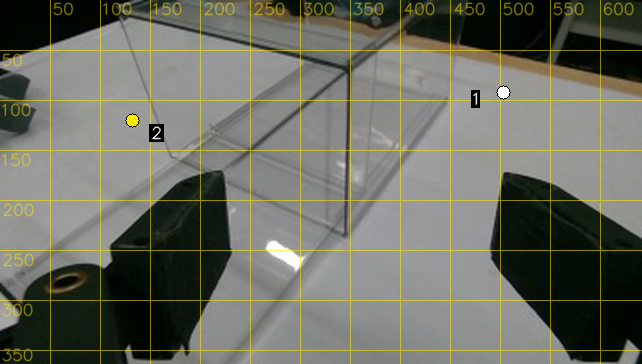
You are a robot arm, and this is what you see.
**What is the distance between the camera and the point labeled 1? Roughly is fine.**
36 cm

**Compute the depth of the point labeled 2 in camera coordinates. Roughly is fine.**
35 cm

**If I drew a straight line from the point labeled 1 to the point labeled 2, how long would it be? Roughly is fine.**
34 cm

